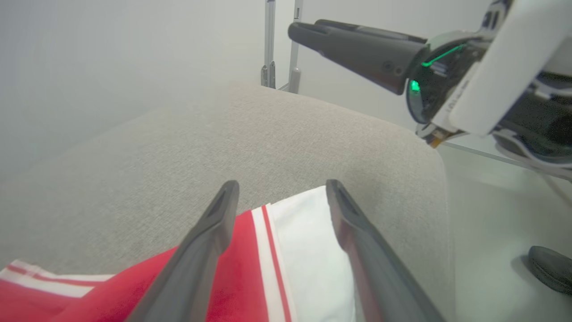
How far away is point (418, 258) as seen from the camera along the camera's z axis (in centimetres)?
20.6

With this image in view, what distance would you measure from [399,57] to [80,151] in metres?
0.36

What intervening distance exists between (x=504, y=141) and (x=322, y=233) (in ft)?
0.42

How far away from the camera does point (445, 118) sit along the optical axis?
0.10 meters

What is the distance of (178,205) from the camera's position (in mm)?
212

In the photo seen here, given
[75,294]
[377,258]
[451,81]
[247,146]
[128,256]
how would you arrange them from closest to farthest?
[377,258]
[451,81]
[75,294]
[128,256]
[247,146]

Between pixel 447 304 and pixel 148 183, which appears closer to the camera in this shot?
pixel 447 304

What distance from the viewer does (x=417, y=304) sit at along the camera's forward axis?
2.07 inches

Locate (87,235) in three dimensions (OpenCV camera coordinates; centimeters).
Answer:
(-17.0, 5.6, 18.2)

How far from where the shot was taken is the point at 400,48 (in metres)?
0.10

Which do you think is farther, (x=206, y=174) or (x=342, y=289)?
(x=206, y=174)

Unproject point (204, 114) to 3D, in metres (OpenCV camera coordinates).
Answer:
(-0.132, -0.092, 0.357)

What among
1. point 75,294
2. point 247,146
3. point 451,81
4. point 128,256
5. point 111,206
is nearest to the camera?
point 451,81

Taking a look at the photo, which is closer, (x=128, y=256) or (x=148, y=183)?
(x=128, y=256)

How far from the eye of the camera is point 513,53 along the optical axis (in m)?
0.07

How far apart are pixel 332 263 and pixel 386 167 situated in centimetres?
18.1

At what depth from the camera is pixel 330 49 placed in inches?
4.87

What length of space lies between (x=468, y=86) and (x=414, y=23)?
29.23 inches

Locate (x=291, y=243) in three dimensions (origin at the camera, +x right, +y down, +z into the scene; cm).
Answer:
(0.4, 5.5, 16.7)

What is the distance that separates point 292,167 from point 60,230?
0.23 m

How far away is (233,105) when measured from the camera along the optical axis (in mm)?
388

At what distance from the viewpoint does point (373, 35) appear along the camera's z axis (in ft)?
0.36

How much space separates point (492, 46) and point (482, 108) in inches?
0.91
